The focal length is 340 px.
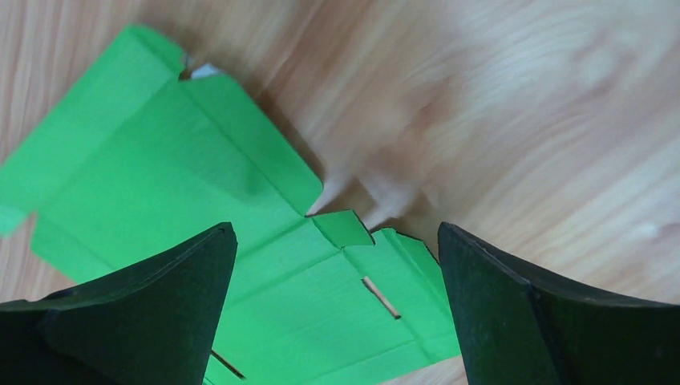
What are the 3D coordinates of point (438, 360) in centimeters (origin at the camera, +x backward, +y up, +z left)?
(-20.5, -10.2, -6.1)

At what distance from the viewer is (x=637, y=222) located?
150 millimetres

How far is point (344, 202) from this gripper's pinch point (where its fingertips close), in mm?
20

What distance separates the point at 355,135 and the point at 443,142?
36 mm

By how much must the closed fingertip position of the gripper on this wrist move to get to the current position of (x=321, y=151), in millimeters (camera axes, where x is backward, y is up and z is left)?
(-1, 35, 0)

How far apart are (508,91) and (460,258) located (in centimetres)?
6.6

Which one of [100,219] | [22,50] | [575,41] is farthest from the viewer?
[100,219]

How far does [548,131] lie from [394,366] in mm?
159

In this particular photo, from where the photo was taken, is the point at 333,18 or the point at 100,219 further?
the point at 100,219

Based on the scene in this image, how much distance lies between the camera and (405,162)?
0.15m

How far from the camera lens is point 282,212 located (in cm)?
16.9

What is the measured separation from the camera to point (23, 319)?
5.0 centimetres

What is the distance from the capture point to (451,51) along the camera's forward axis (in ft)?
0.41

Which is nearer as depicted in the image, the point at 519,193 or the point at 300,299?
the point at 519,193

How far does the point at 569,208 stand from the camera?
5.92 inches

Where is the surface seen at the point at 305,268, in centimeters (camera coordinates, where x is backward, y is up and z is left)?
(-18.1, -4.1, 1.6)

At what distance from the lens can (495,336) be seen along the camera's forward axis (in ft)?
0.31

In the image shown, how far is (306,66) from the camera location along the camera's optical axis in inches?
5.26

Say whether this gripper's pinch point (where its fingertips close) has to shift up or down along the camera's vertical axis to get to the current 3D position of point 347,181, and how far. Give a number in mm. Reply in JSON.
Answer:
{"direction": "up", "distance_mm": 22}

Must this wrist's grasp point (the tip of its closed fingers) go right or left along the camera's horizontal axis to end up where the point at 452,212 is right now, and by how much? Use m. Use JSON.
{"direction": "right", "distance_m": 0.059}

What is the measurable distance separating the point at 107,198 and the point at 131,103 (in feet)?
0.19

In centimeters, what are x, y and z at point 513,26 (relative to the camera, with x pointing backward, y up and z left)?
(-12.0, 5.8, -6.2)

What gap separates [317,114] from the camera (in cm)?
14.2

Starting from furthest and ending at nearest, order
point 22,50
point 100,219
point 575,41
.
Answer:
point 100,219 > point 22,50 > point 575,41

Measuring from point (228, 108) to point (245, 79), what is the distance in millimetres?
15

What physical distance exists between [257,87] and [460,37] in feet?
0.26

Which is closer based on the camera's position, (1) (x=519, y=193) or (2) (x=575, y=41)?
(2) (x=575, y=41)
